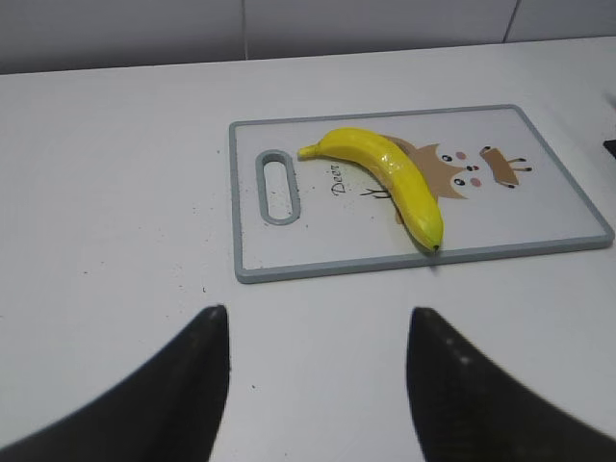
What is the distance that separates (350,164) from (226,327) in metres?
0.423

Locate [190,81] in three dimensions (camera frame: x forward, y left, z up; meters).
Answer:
(0.623, 0.159, 0.178)

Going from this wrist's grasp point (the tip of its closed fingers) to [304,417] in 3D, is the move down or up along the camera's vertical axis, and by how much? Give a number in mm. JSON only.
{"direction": "down", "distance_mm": 112}

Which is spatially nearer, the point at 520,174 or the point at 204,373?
the point at 204,373

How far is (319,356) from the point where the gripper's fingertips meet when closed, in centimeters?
26.6

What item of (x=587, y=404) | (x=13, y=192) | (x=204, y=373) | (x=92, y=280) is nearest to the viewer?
(x=204, y=373)

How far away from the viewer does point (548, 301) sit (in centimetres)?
41.7

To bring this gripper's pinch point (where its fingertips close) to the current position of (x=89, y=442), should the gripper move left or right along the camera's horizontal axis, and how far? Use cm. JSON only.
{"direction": "left", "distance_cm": 3.2}

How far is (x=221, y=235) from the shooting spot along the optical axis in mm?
453

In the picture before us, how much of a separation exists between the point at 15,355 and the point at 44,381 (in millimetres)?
35

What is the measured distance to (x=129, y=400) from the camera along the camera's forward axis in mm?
76

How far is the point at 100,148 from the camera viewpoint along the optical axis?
528 millimetres

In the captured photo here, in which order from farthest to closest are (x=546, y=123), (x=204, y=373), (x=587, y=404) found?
(x=546, y=123), (x=587, y=404), (x=204, y=373)

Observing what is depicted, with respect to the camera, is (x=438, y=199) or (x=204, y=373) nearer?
(x=204, y=373)

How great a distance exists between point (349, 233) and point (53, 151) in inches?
13.31

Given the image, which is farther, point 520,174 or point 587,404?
point 520,174

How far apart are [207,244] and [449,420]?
376 mm

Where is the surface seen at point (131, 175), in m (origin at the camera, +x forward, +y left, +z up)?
(0.502, 0.190, 0.044)

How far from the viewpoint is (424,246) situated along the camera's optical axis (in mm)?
443

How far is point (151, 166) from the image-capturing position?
1.681 feet

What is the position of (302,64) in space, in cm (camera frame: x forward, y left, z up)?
(66.1, 1.2, 21.3)

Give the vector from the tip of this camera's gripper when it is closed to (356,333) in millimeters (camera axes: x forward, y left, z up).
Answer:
(269, -35, -64)

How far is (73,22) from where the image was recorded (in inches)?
24.74

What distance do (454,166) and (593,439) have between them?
0.479m

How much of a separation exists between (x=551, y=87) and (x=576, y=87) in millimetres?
33

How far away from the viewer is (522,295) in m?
0.421

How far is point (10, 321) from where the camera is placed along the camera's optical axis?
38.5 cm
